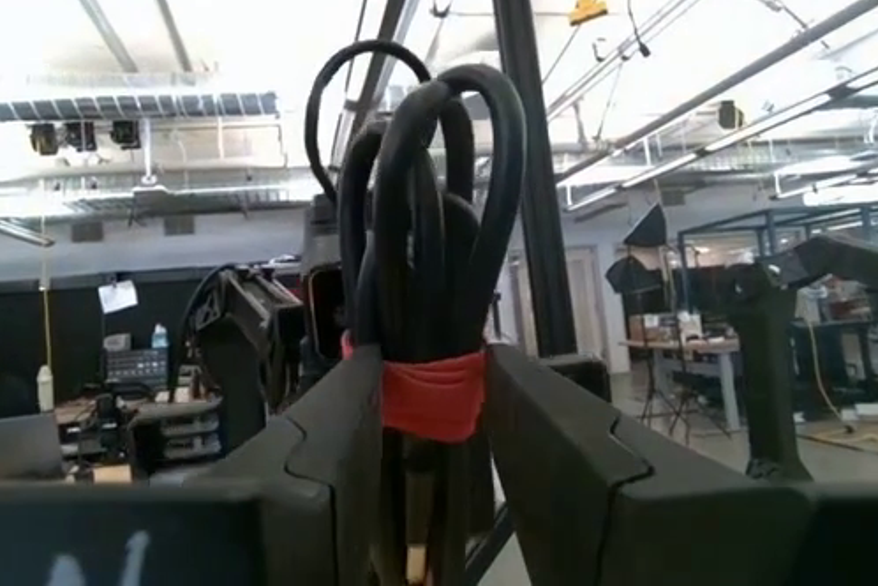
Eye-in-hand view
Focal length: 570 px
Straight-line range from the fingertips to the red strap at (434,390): 0.4 centimetres.
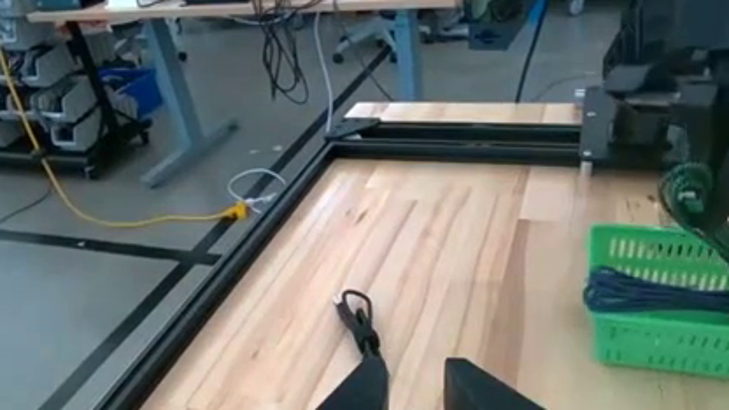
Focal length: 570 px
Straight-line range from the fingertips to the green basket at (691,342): 33.7 centimetres.
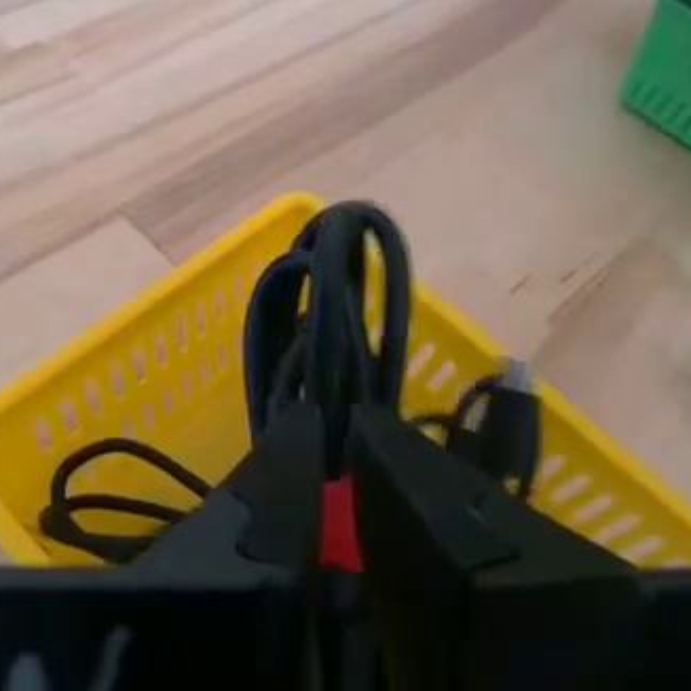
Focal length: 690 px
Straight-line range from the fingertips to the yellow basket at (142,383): 7.6 centimetres.
